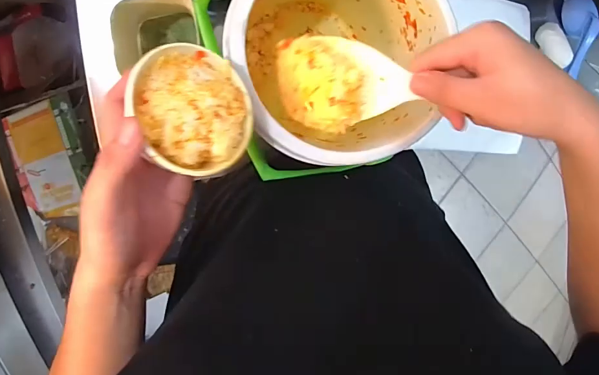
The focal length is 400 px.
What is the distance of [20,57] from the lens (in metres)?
0.965

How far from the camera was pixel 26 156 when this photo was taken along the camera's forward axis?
1034mm

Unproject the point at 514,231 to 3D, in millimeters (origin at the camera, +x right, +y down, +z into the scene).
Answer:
(1108, 222, 1820)

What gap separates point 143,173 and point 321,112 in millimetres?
140

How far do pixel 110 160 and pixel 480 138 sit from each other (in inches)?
26.94

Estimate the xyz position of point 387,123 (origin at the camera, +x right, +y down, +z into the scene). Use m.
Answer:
(0.093, -0.067, 0.410)

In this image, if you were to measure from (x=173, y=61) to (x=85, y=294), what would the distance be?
0.190m

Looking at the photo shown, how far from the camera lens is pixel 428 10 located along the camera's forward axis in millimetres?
360

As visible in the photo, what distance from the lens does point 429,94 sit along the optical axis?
270 millimetres

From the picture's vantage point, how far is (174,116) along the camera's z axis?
0.811ft

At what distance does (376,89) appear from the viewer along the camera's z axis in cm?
29.9

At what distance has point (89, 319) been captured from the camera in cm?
27.7

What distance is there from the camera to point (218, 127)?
26.3cm

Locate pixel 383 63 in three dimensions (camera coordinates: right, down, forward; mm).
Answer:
(67, -95, 292)

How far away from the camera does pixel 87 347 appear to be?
286 mm

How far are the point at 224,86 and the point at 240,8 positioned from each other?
8.8 centimetres
